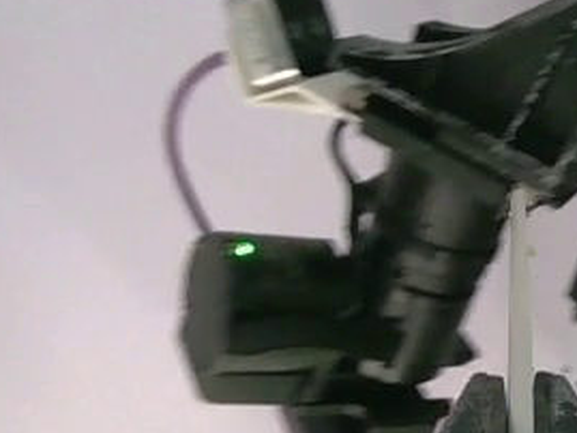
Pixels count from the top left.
depth to point (314, 1) = 40 centimeters
point (331, 95) depth = 38 centimeters
camera proximity point (228, 335) vs point (84, 316) = Point (228, 335)
